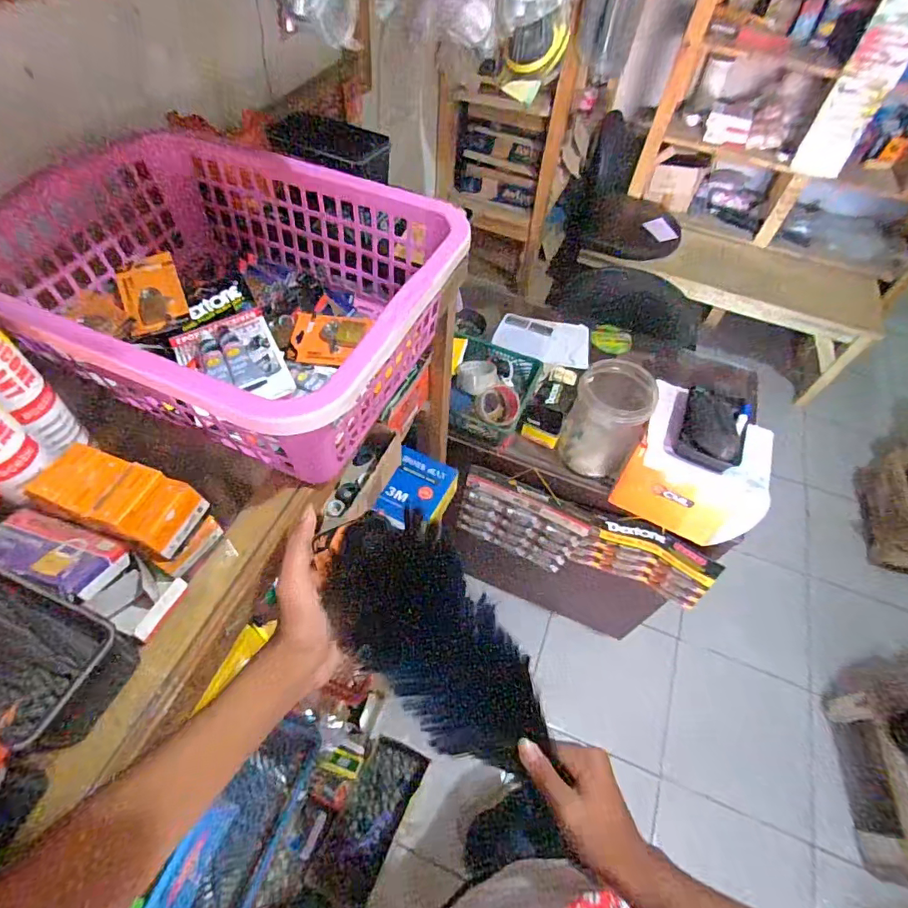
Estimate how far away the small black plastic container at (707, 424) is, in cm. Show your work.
Opposite edges: (671, 415), (743, 443)
Real size ≈ 14.7 cm
Size in pixels = √((743 - 671)² + (443 - 415)²) = 77 px
Focal length ≈ 500 px
Distance from the camera = focal length × real size / size in pixels = 500 × 14.7 / 77 = 95.5 cm
